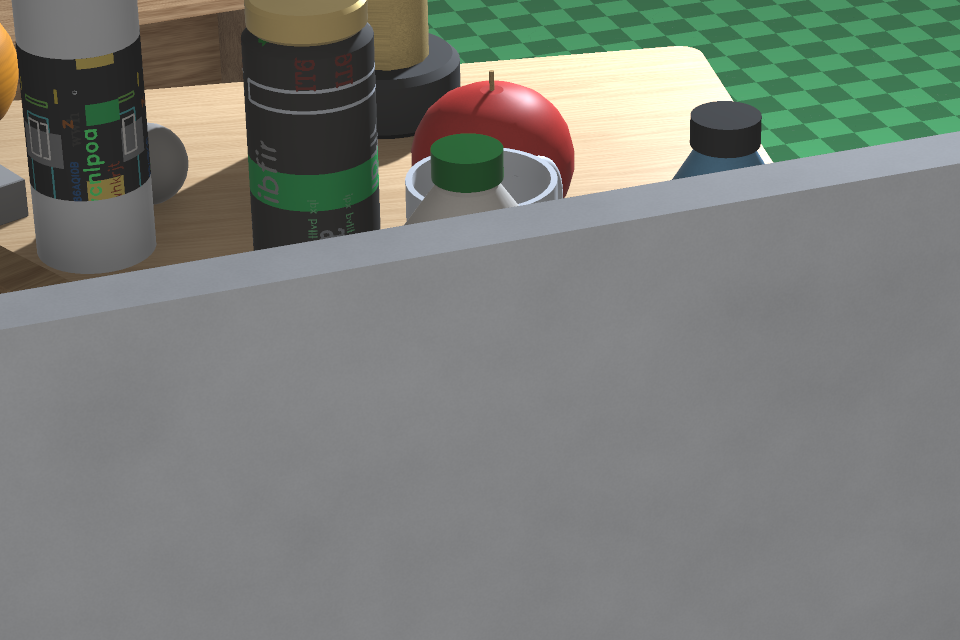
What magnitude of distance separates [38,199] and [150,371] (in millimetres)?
638

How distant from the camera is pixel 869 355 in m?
0.81

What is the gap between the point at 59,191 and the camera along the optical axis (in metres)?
1.34

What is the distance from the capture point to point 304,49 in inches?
49.33

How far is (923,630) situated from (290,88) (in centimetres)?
49.5

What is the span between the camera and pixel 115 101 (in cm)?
132.2

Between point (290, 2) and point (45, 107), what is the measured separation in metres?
0.14

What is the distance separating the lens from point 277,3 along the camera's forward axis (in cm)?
126.0

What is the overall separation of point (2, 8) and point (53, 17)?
3.938 feet

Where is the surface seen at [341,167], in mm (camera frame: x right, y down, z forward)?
(-65, -71, 1281)

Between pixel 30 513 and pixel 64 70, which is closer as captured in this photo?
pixel 30 513

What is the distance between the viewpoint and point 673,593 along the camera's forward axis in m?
0.83

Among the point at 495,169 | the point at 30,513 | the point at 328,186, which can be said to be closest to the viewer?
the point at 30,513

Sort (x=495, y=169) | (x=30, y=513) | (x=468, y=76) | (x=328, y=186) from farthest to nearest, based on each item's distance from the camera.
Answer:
(x=468, y=76), (x=328, y=186), (x=495, y=169), (x=30, y=513)

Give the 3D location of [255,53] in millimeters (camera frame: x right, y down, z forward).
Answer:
(-103, -123, 1260)

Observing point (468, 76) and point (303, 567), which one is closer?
point (303, 567)

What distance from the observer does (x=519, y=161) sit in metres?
1.28

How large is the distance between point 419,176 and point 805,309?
492 millimetres

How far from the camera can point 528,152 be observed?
134.4 cm

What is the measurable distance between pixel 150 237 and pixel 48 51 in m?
0.12

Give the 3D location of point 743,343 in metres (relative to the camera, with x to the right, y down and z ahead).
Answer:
(0.077, 0.007, 0.796)

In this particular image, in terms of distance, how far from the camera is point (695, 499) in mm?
816

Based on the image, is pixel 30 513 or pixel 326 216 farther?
pixel 326 216
